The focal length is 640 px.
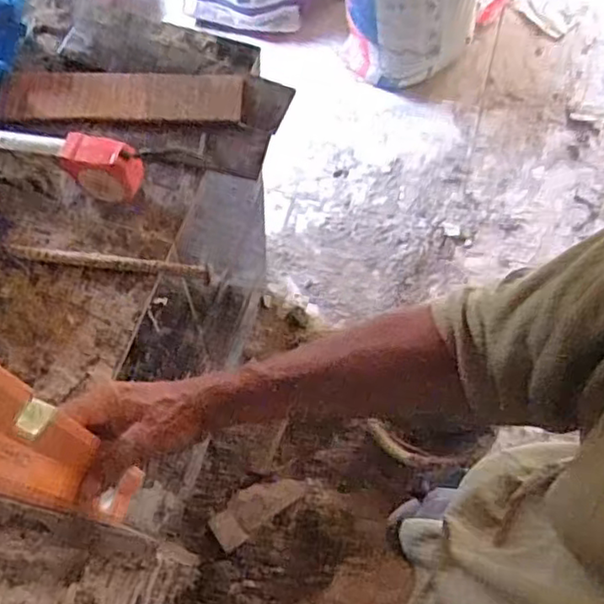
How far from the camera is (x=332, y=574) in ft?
4.177

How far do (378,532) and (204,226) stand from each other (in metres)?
0.780

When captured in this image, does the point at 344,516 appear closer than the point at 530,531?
No

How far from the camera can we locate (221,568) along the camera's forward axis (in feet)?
4.109

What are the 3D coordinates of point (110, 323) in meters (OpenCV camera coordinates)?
(-0.205, 0.022, 0.674)

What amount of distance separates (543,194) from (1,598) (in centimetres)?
164.7

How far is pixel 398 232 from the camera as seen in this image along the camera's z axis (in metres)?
1.616

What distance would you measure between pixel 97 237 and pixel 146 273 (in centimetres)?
8.1

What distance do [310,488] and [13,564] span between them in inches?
40.74

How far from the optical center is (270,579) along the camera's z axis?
125.4 centimetres

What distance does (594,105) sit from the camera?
1859 millimetres

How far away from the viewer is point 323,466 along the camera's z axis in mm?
1348

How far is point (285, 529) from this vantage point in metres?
1.310

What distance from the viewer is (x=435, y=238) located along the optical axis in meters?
1.624

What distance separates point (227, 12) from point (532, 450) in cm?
156.9

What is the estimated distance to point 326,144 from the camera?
172.5cm

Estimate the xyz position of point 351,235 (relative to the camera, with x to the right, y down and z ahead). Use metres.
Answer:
(0.120, -0.163, 1.608)

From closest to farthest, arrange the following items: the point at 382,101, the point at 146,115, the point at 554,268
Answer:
the point at 554,268
the point at 146,115
the point at 382,101

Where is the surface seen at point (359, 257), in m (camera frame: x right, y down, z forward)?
(0.137, -0.108, 1.586)

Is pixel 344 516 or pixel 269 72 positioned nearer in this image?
pixel 344 516

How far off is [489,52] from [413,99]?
0.285 m

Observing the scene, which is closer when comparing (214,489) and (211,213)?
(214,489)

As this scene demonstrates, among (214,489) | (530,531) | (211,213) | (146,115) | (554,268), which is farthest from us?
(211,213)
